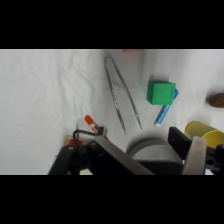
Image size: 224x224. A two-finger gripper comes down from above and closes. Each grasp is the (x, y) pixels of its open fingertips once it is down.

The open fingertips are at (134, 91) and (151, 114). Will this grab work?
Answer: No

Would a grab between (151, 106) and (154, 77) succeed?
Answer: Yes

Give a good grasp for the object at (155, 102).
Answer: [[156, 106], [157, 77]]

